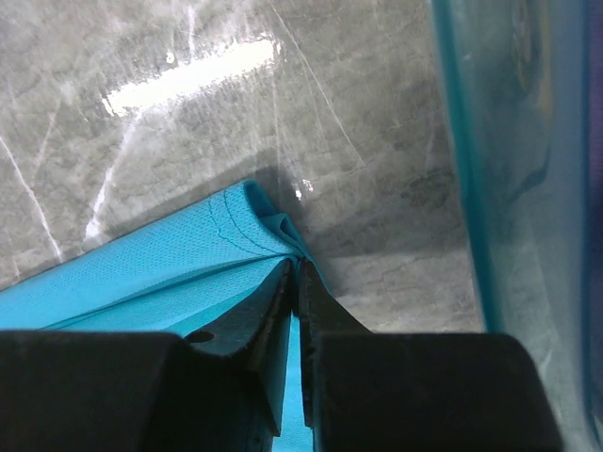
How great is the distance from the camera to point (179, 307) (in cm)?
17.5

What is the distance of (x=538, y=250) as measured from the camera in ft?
0.47

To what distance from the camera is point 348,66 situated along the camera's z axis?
119mm

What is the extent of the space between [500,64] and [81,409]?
5.13 inches

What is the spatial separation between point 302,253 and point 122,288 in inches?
3.61

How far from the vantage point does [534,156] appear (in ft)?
0.41

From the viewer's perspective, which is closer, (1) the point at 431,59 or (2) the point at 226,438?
(2) the point at 226,438

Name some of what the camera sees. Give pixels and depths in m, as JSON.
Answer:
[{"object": "basket", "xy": [509, 169], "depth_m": 0.129}]

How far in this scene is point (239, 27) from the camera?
0.392 feet

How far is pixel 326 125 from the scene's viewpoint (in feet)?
0.43

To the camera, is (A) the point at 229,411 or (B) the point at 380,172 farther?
(B) the point at 380,172

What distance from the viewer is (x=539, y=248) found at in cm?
14.2

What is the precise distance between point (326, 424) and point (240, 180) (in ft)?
0.41

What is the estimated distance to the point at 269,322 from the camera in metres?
0.09

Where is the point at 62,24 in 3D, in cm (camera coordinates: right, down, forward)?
(-8.7, -7.0, 12.9)

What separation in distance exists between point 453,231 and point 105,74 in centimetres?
14.3

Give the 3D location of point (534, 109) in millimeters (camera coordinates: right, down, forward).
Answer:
(73, -37, 118)

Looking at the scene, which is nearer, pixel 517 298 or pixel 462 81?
pixel 462 81
